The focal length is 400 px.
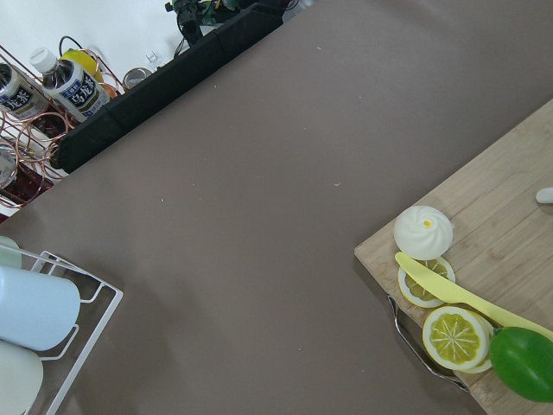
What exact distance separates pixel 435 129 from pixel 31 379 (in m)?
0.526

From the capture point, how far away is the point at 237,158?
542mm

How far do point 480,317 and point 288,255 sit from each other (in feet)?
0.696

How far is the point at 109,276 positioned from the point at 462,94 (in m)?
0.509

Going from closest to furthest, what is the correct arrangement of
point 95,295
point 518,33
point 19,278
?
1. point 19,278
2. point 95,295
3. point 518,33

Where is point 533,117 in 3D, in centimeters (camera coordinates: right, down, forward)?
(30.3, -10.8, 47.0)

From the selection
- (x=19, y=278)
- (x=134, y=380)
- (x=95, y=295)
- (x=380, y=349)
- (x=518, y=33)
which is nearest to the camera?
(x=19, y=278)

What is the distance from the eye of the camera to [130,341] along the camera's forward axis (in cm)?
47.7

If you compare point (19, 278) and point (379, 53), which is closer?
point (19, 278)

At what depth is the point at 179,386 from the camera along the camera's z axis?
17.63 inches

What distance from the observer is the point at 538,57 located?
1.686ft

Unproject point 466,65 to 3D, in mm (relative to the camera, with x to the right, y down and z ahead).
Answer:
(250, -190, 529)

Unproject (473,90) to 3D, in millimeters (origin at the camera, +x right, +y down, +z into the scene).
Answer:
(253, -153, 514)

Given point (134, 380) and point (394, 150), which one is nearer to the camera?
point (134, 380)

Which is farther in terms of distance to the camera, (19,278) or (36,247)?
(36,247)

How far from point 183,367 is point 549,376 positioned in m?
0.357

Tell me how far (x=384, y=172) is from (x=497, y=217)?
13.4 cm

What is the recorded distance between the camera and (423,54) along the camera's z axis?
1.794ft

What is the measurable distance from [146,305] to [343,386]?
0.249 metres

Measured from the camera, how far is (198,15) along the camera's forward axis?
29.28 inches

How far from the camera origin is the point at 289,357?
17.22 inches

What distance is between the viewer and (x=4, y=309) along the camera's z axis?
36.1cm

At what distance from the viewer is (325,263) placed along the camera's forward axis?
468 millimetres
